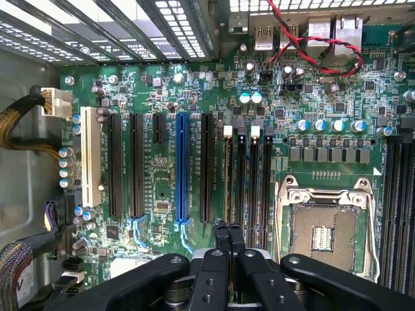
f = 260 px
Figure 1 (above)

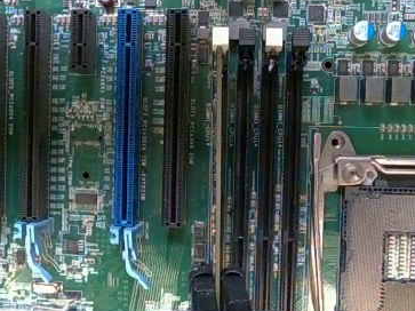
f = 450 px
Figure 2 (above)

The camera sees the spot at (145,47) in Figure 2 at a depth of 7.7 inches.
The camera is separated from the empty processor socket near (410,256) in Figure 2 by 7.5 inches.
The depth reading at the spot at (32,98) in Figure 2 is 7.5 inches.
